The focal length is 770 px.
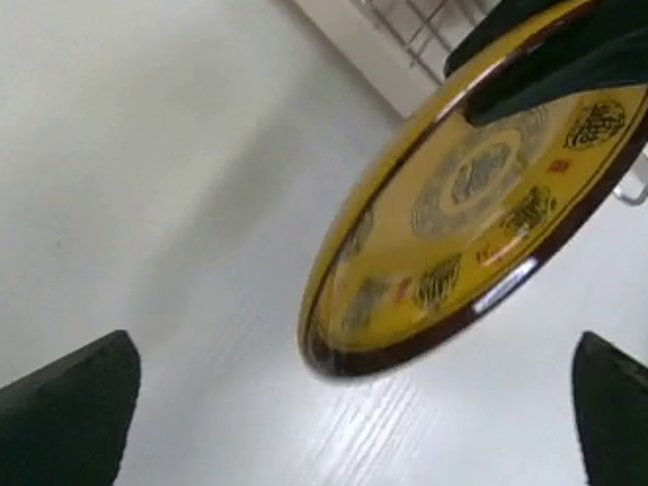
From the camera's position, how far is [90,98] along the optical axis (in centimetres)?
37.5

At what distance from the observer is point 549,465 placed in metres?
0.455

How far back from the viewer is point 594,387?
127 mm

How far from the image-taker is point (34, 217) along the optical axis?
1.146 feet

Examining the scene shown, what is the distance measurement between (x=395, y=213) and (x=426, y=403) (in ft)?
0.739

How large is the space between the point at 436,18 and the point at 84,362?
389 mm

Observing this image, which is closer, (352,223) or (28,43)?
(352,223)

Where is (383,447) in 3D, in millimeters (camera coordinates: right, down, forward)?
(32, 109, 404)

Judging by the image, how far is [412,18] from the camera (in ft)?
1.505

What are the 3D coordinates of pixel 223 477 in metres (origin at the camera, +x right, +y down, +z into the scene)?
(-0.047, 0.110, 0.361)

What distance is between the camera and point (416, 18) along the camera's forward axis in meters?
0.460

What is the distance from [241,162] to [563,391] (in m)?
0.247

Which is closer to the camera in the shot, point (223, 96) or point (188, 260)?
point (188, 260)

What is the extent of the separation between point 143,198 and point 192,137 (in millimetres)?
42

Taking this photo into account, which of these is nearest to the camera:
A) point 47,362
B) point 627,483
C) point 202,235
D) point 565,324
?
point 627,483

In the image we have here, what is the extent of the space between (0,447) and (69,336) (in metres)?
0.256

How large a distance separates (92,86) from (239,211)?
0.301 ft

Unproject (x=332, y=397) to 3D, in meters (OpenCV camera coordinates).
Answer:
(0.005, 0.080, 0.397)

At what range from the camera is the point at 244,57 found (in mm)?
421

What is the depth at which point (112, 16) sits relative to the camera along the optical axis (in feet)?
1.282

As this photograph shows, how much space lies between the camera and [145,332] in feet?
1.181

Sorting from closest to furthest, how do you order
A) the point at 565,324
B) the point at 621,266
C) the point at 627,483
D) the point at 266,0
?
1. the point at 627,483
2. the point at 266,0
3. the point at 565,324
4. the point at 621,266

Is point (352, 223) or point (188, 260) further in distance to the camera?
point (188, 260)
